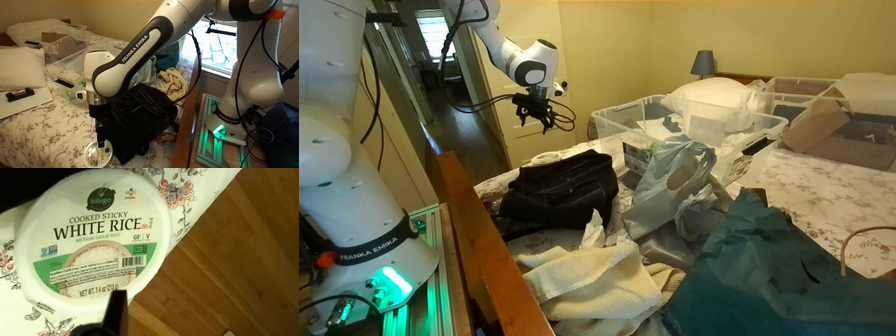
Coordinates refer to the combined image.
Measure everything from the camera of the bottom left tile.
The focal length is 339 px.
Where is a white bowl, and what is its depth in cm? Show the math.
Pixel: (95, 238)
Endpoints: (16, 263), (170, 217)
Span in pixels = sqrt((170 - 16)^2 + (263 - 217)^2) = 161 px
Physical span: about 13.4 cm
Depth = focal length * physical span / span in pixels = 339 * 13.4 / 161 = 28.2 cm
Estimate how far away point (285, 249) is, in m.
1.596
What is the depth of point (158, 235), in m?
0.310
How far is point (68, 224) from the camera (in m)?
0.266
